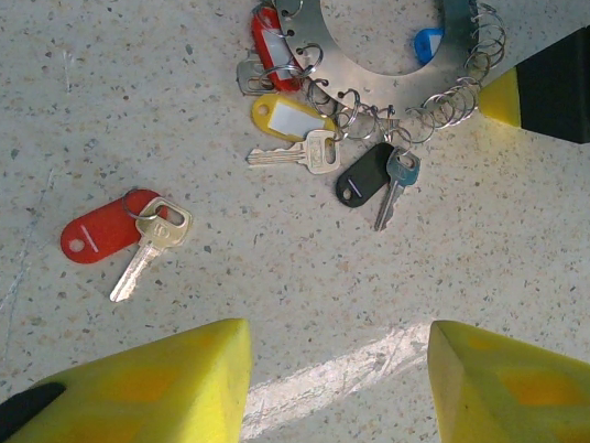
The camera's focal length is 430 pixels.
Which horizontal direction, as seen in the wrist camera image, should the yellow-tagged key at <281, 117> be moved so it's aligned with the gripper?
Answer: Right.
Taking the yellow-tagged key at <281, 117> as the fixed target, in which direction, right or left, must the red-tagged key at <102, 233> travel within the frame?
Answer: Right.
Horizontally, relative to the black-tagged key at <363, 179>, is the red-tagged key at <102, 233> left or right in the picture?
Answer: Left.
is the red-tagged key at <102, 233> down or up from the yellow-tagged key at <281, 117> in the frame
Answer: Down.
